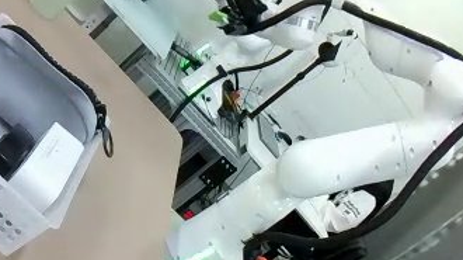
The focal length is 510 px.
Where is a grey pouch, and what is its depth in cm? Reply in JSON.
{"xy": [7, 69], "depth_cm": 60.0}
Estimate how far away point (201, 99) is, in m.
2.005
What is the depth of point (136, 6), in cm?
203.1
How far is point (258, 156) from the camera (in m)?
2.107
